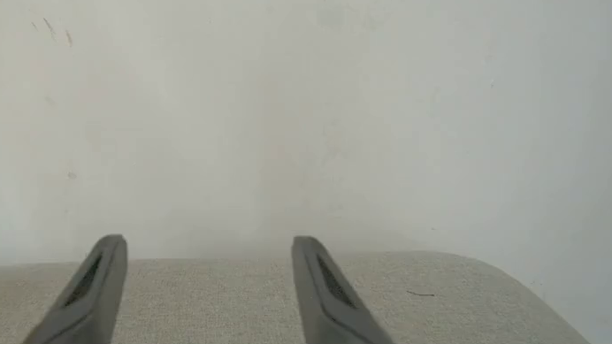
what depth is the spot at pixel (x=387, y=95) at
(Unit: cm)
47.7 cm.
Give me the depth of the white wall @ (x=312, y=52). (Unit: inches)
17.5 in.
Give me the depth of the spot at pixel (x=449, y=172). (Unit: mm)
527 mm.
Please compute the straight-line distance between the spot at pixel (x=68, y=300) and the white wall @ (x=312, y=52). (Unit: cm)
39.8 cm.
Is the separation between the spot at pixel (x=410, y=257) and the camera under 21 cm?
No.
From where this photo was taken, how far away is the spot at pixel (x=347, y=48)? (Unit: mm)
449 mm.
